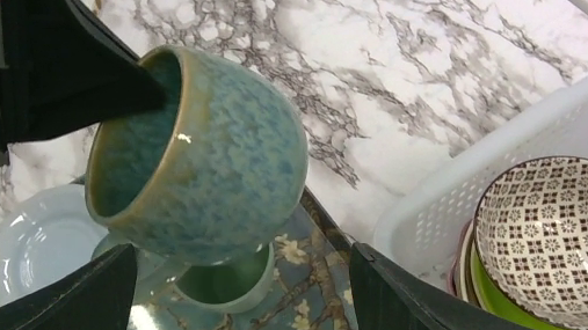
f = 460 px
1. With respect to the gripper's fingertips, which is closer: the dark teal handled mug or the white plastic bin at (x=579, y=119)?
the dark teal handled mug
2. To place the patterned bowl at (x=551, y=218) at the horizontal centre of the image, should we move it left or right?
left
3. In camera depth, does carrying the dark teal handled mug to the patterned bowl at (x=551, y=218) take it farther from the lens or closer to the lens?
farther
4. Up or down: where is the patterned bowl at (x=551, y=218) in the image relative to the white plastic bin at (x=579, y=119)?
down
